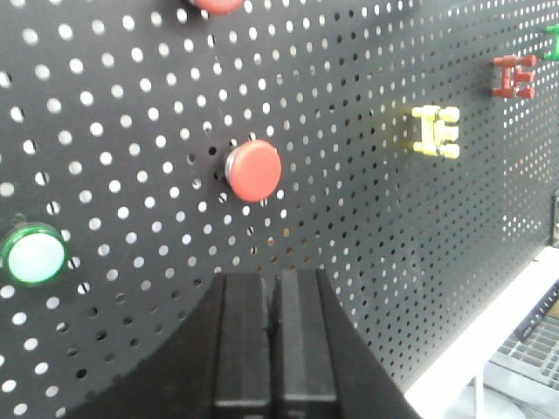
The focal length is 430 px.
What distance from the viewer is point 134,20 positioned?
0.23 m

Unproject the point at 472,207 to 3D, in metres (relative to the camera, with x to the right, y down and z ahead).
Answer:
(0.238, 0.017, 0.510)

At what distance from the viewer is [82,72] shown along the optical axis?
219 millimetres

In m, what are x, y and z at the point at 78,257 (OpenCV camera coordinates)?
(-0.103, 0.035, 0.232)

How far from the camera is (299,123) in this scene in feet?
1.04

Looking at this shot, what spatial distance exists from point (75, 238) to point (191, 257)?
0.238 ft

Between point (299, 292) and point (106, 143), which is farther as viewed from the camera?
point (106, 143)

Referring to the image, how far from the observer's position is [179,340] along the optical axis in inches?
3.23

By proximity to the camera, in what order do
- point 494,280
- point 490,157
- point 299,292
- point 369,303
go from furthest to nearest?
point 494,280, point 490,157, point 369,303, point 299,292

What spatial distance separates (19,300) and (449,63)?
0.41m

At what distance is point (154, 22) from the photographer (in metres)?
0.24

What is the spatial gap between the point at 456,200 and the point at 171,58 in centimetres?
36.3

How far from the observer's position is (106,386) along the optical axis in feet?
0.83

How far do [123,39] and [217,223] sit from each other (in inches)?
4.85

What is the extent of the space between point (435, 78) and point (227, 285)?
38.2 cm

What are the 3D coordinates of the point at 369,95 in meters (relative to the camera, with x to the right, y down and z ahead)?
(0.083, -0.082, 0.363)

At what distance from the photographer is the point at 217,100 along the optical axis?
26.9 cm

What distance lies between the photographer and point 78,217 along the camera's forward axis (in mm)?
228

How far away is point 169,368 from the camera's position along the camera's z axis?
0.07 meters

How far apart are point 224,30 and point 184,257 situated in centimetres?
14.3

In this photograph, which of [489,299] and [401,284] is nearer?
[401,284]

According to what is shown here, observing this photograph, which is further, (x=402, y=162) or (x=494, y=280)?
(x=494, y=280)

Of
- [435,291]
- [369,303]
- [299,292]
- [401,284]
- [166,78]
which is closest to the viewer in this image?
[299,292]
